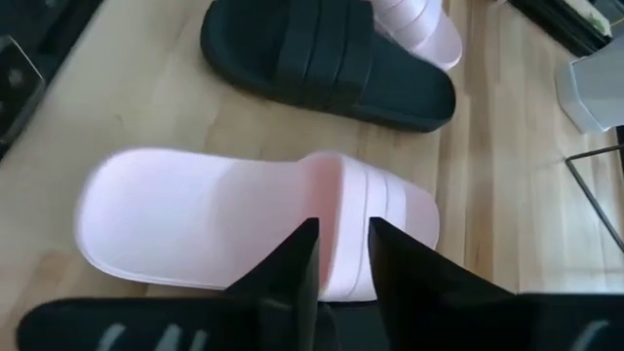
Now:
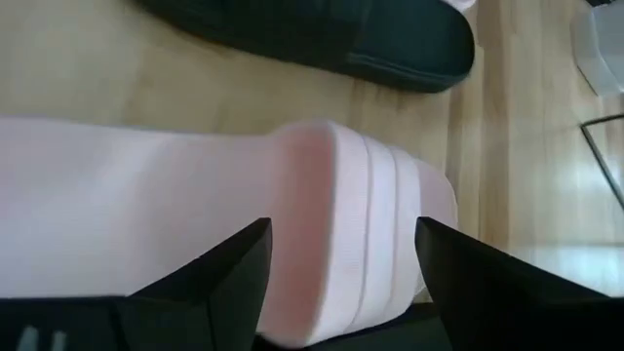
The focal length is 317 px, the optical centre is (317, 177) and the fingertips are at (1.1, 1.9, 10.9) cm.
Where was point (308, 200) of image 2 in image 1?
[324, 206]
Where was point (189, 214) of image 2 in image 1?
[244, 216]
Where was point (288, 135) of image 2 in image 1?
[310, 161]
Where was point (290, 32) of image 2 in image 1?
[313, 91]
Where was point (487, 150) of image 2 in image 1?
[474, 178]
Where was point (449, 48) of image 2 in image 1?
[435, 99]
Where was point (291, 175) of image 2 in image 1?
[313, 189]
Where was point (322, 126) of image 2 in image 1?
[333, 156]
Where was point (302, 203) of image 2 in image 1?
[320, 208]
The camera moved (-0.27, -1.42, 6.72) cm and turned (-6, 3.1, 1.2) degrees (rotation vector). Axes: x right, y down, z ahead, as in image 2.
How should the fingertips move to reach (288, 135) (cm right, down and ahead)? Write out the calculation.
In image 1: (310, 161)
Lens distortion: small
Without the rotation = (310, 161) rotated by (6, -3.1, -1.2) degrees = (292, 128)
Disparity in y = 128 - 135 = -7 px, too small to triangulate
Depth by eye ~ 14.0 cm
Right of the camera = (x - centre x) * depth / focal length = (288 - 317) * 14.0 / 317 = -1.3 cm
Down from the camera = (y - centre y) * depth / focal length = (135 - 177) * 14.0 / 317 = -1.9 cm
Offset = (right, down, depth) - fingertips = (-1.3, -1.9, 14.0) - (1.1, 1.9, 10.9) = (-2.4, -3.8, 3.1) cm
If I closed now, would that point be between the fingertips? no
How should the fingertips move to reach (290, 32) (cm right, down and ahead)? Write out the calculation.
In image 1: (313, 91)
Lens distortion: small
Without the rotation = (313, 91) rotated by (6, -3.1, -1.2) degrees = (293, 54)
Disparity in y = 54 - 32 = 22 px
Pixels from centre = 54 - 177 = -123 px
Depth = (focal length * move down - pixels from centre * move ahead) / disparity = (317 * (-1.42) - (-123) * 6.72) / 22 = (-450.14 - (-826.56)) / 22 = 376.42 / 22 = 17.1 cm
Right of the camera = (x - centre x) * depth / focal length = (290 - 317) * 17.1 / 317 = -1.5 cm
Down from the camera = (y - centre y) * depth / focal length = (32 - 177) * 17.1 / 317 = -7.8 cm
Offset = (right, down, depth) - fingertips = (-1.5, -7.8, 17.1) - (1.1, 1.9, 10.9) = (-2.6, -9.7, 6.2) cm
If I closed now, would that point be between the fingertips? no
